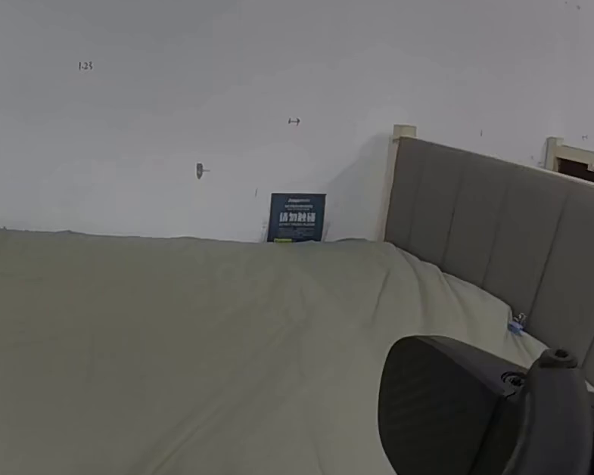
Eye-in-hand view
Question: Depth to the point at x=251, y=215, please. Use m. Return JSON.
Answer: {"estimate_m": 1.301}

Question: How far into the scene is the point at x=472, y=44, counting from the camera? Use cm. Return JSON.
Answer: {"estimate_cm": 137.9}

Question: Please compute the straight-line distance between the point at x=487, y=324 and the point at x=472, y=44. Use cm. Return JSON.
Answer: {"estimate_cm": 102.3}

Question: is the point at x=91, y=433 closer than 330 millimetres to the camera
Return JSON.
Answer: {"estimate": false}

